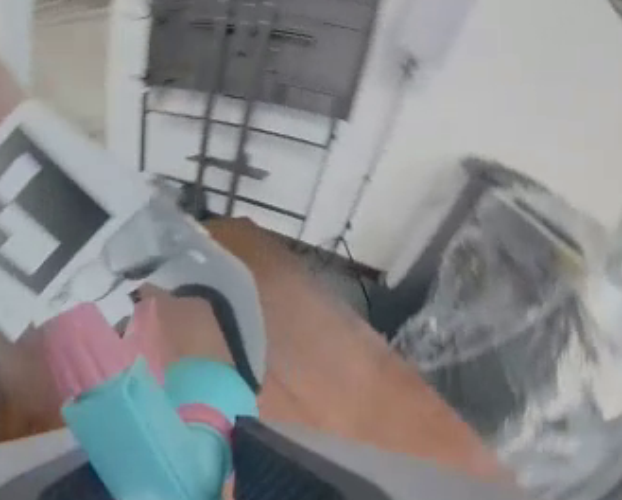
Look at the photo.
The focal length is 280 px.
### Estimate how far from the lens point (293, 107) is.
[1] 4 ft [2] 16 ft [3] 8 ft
[1]

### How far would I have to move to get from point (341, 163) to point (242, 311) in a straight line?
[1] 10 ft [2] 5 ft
[2]

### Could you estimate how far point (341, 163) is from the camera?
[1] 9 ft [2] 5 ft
[2]

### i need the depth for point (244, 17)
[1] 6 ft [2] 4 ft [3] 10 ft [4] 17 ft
[2]

